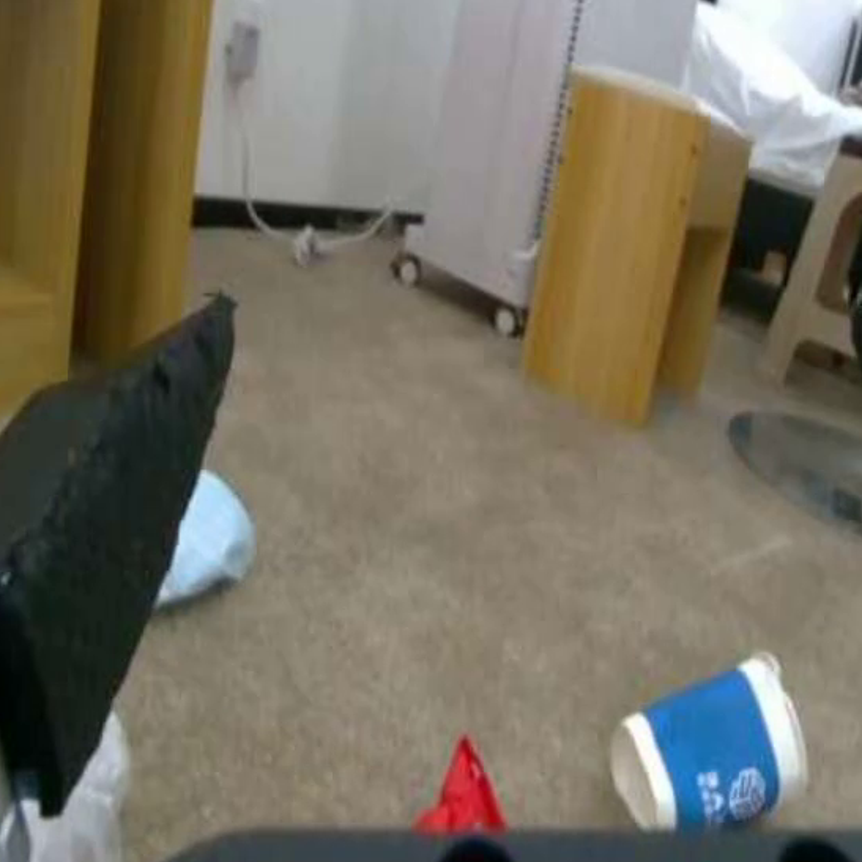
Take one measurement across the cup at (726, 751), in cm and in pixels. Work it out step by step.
Physical size ≈ 13.4 cm
Edge pixels: (621, 800), (798, 718)
Size in pixels = √((798 - 621)² + (800 - 718)²) = 195 px
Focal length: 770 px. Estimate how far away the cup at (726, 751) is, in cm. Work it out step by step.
Depth = focal length × physical size / size in pixels = 770 × 13.4 / 195 = 52.9 cm
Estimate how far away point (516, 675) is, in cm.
64.2
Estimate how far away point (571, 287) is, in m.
1.327
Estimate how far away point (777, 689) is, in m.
0.549
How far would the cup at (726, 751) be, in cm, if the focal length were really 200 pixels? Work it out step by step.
Depth = focal length × physical size / size in pixels = 200 × 13.4 / 195 = 13.7 cm
